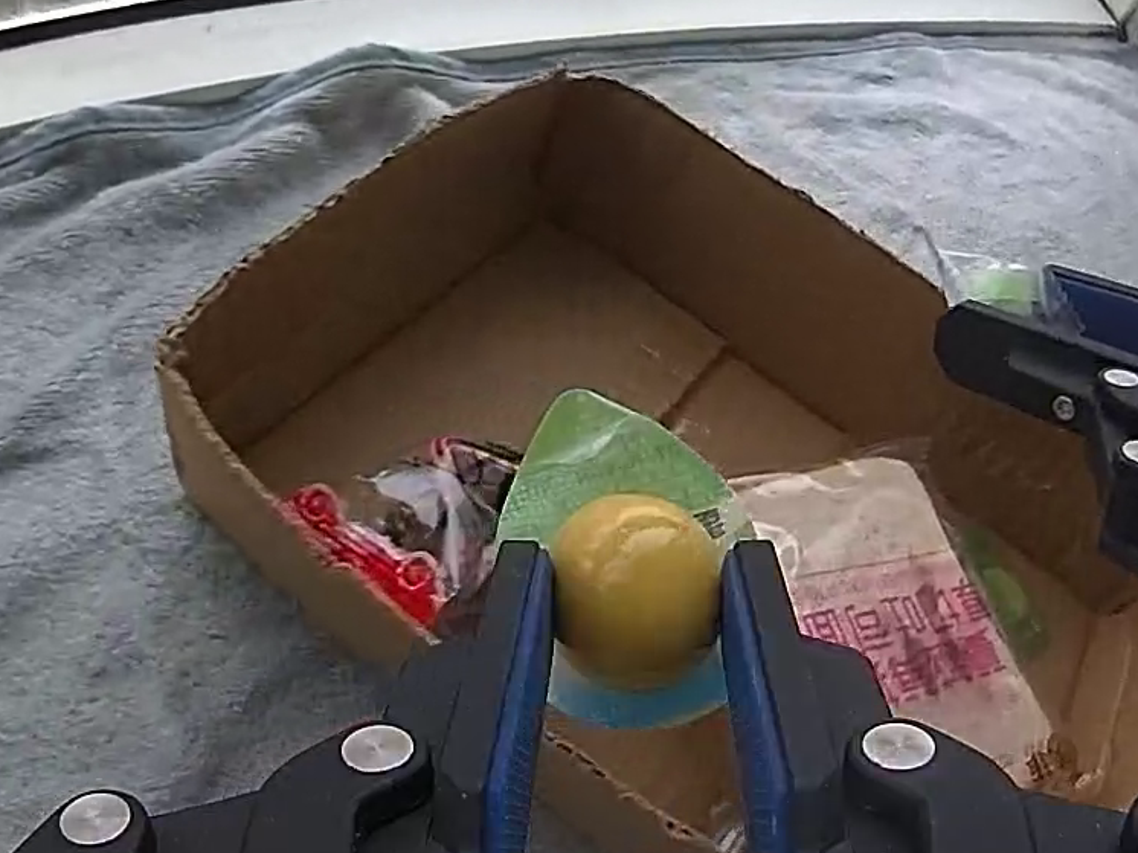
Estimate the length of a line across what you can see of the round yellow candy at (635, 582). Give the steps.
Physical size ≈ 2.7 cm
Edges: (635, 495), (635, 688)
Size in pixels = 688 − 495 = 193 px
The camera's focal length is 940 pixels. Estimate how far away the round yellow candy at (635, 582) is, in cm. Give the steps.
Depth = focal length × physical size ÷ size in pixels = 940 × 2.7 ÷ 193 = 13.2 cm
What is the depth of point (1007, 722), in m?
0.20
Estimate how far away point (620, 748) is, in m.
0.21
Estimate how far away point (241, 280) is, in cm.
19.8
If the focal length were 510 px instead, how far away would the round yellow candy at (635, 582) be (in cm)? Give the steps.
Depth = focal length × physical size ÷ size in pixels = 510 × 2.7 ÷ 193 = 7.1 cm
